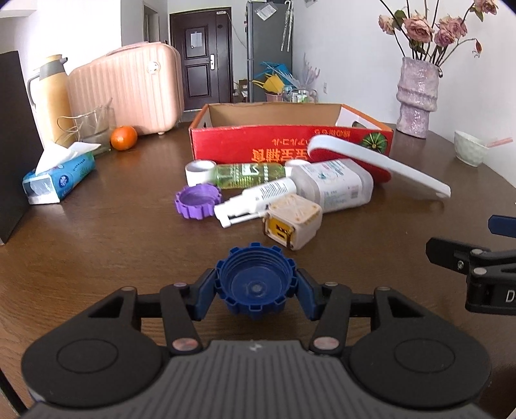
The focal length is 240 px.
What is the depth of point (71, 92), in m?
0.419
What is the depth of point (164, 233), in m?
0.249
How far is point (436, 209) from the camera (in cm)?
27.9
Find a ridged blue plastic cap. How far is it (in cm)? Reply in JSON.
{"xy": [255, 281], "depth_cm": 15.3}
